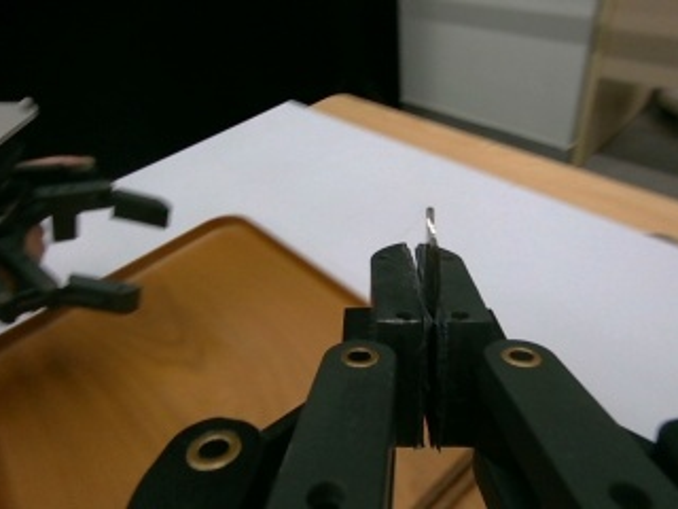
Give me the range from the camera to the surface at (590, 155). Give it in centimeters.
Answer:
153.8
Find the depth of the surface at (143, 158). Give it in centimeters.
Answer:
113.5
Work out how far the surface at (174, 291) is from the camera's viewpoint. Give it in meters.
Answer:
0.424
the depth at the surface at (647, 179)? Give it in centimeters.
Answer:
140.4
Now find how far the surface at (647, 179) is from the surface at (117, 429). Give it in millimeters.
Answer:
1614
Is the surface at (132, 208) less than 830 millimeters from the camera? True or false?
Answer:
true
